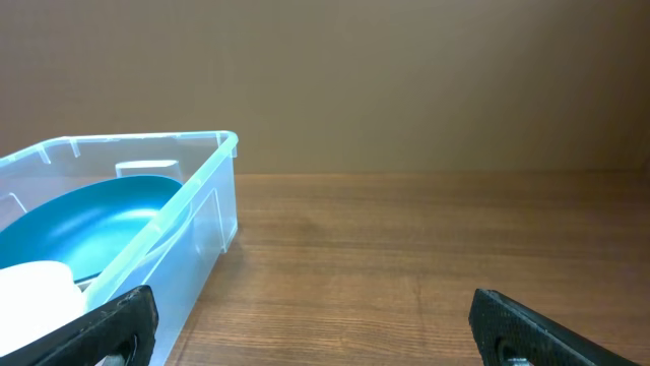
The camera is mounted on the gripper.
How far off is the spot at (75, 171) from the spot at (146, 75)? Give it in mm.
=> Just about 210 millimeters.
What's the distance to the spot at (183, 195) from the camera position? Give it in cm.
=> Somewhere near 28.7 centimeters.
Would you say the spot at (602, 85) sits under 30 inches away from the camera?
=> yes
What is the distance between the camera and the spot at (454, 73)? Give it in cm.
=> It's roughly 54.1 centimeters from the lens.
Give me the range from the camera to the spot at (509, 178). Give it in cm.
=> That's 58.7 centimeters.
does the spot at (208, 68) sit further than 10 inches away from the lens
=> yes
